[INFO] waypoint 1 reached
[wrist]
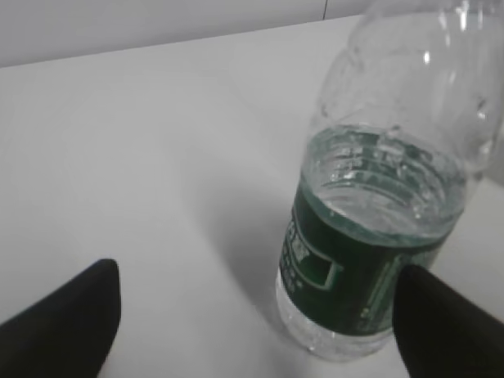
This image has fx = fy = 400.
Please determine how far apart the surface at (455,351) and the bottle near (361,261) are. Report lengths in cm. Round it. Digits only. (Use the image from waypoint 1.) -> 6
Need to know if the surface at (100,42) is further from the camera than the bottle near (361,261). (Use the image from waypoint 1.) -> Yes.
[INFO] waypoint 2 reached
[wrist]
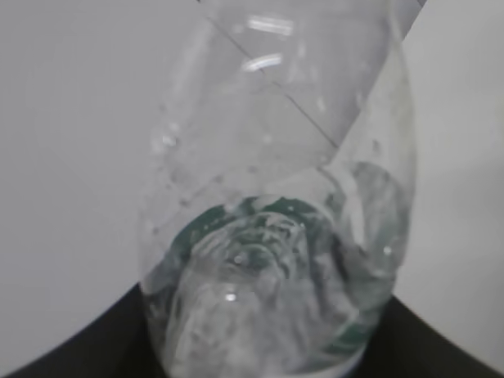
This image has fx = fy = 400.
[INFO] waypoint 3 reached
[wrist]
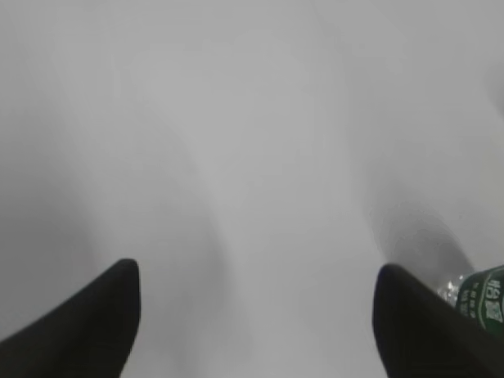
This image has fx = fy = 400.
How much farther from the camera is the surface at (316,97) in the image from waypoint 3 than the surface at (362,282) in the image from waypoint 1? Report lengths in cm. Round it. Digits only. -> 19
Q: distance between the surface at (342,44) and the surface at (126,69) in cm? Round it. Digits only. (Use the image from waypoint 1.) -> 25
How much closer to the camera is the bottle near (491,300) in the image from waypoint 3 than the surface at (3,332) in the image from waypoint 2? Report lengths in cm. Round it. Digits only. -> 11
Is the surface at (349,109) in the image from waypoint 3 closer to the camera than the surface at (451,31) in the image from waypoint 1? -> Yes.
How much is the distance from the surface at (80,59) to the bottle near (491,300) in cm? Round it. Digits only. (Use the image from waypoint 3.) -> 31
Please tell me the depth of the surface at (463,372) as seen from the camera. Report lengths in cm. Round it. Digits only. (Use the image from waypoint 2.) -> 7
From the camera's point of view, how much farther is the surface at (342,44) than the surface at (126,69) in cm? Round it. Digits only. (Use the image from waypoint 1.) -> 10
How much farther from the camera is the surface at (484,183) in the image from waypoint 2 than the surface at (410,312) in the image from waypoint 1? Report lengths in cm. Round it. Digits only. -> 21
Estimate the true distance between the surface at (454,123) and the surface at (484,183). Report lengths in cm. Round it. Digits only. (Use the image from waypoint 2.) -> 10
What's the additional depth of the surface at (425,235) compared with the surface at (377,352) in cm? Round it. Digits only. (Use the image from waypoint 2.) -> 22
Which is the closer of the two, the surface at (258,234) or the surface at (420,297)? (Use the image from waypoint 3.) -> surface at (420,297)
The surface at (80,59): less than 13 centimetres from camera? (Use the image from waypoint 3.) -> No.
